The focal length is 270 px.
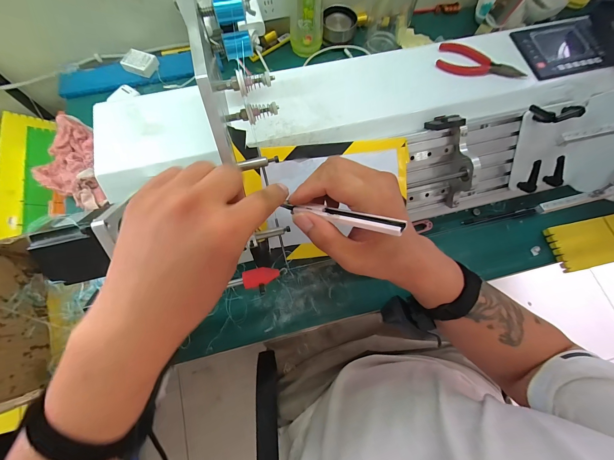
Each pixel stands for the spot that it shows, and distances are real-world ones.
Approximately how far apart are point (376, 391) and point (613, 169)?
0.442m

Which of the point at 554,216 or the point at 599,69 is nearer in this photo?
the point at 599,69

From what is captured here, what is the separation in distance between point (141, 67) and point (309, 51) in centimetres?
33.3

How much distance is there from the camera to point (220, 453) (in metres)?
0.992

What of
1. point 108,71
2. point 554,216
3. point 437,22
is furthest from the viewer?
point 437,22

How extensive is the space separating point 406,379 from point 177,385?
1009mm

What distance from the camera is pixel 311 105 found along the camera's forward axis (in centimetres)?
37.1

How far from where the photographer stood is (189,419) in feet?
3.367

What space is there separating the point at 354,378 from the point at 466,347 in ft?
0.596

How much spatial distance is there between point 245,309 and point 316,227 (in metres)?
0.240

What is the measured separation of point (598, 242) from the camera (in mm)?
461

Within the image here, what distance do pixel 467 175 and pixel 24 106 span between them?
88.0 centimetres

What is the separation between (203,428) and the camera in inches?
40.31

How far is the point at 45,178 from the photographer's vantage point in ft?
1.475

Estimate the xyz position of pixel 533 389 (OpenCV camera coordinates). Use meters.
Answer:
(0.247, 0.173, 0.295)

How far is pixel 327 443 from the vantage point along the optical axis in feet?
1.092

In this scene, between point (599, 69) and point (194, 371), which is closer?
point (599, 69)

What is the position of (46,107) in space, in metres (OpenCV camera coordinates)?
(-0.591, -0.279, 0.616)

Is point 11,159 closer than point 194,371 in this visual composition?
Yes

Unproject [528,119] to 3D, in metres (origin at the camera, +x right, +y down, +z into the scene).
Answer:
(0.305, -0.152, 0.373)

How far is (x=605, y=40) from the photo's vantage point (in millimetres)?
389

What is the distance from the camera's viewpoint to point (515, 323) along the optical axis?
31.1cm

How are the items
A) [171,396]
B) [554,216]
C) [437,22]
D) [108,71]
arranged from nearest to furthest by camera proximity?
[554,216]
[108,71]
[437,22]
[171,396]
